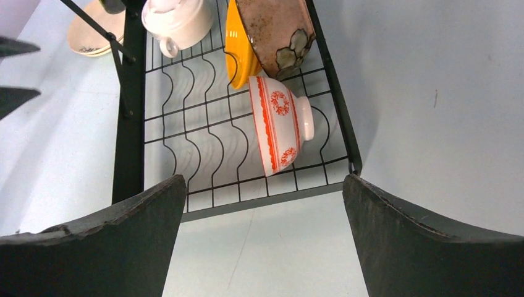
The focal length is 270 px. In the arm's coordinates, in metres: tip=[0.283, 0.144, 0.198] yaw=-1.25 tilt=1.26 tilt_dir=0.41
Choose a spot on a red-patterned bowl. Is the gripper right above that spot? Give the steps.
Red-patterned bowl: pixel (282, 116)
Spot straight below the gripper: (307, 217)
Gap right in the picture ≈ -0.005 m
Gap up in the picture ≈ 0.084 m
Picture right, in the arm's axes = (cos(yaw), sin(yaw)) = (cos(-1.25), sin(-1.25)) = (0.315, -0.949)
Picture up, in the arm's axes = (-sin(yaw), cos(yaw)) = (0.949, 0.315)
Move = gap right × picture right + gap up × picture up = -0.005 × (0.315, -0.949) + 0.084 × (0.949, 0.315) = (0.078, 0.031) m
Goal = tip + move = (0.283, 0.144) + (0.078, 0.031) = (0.361, 0.175) m
Length of the move = √(0.078² + 0.031²) = 0.084 m
Lined up (within 0.02 m)? 0.084 ≥ 0.02, so no
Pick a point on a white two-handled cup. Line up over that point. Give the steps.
White two-handled cup: pixel (179, 25)
Spot straight below the gripper: (307, 217)
Gap right in the picture ≈ -0.160 m
Gap up in the picture ≈ 0.271 m
Picture right, in the arm's axes = (cos(yaw), sin(yaw)) = (cos(-1.25), sin(-1.25)) = (0.315, -0.949)
Picture up, in the arm's axes = (-sin(yaw), cos(yaw)) = (0.949, 0.315)
Move = gap right × picture right + gap up × picture up = -0.160 × (0.315, -0.949) + 0.271 × (0.949, 0.315) = (0.207, 0.237) m
Goal = tip + move = (0.283, 0.144) + (0.207, 0.237) = (0.490, 0.381) m
Length of the move = √(0.207² + 0.237²) = 0.315 m
Lined up to begin with (within 0.02 m)? 0.315 ≥ 0.02, so no
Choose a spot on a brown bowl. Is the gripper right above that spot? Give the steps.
Brown bowl: pixel (277, 23)
Spot straight below the gripper: (307, 217)
Gap right in the picture ≈ -0.003 m
Gap up in the picture ≈ 0.184 m
Picture right, in the arm's axes = (cos(yaw), sin(yaw)) = (cos(-1.25), sin(-1.25)) = (0.315, -0.949)
Picture up, in the arm's axes = (-sin(yaw), cos(yaw)) = (0.949, 0.315)
Move = gap right × picture right + gap up × picture up = -0.003 × (0.315, -0.949) + 0.184 × (0.949, 0.315) = (0.174, 0.061) m
Goal = tip + move = (0.283, 0.144) + (0.174, 0.061) = (0.457, 0.205) m
Length of the move = √(0.174² + 0.061²) = 0.184 m
Lined up (within 0.02 m)? 0.184 ≥ 0.02, so no
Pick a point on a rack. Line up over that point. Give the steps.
Rack: pixel (195, 134)
Spot straight below the gripper: (307, 217)
Gap right in the picture ≈ -0.146 m
Gap up in the picture ≈ 0.116 m
Picture right, in the arm's axes = (cos(yaw), sin(yaw)) = (cos(-1.25), sin(-1.25)) = (0.315, -0.949)
Picture up, in the arm's axes = (-sin(yaw), cos(yaw)) = (0.949, 0.315)
Move = gap right × picture right + gap up × picture up = -0.146 × (0.315, -0.949) + 0.116 × (0.949, 0.315) = (0.064, 0.175) m
Goal = tip + move = (0.283, 0.144) + (0.064, 0.175) = (0.347, 0.319) m
Length of the move = √(0.064² + 0.175²) = 0.186 m
Lined up to begin with (within 0.02 m)? 0.186 ≥ 0.02, so no
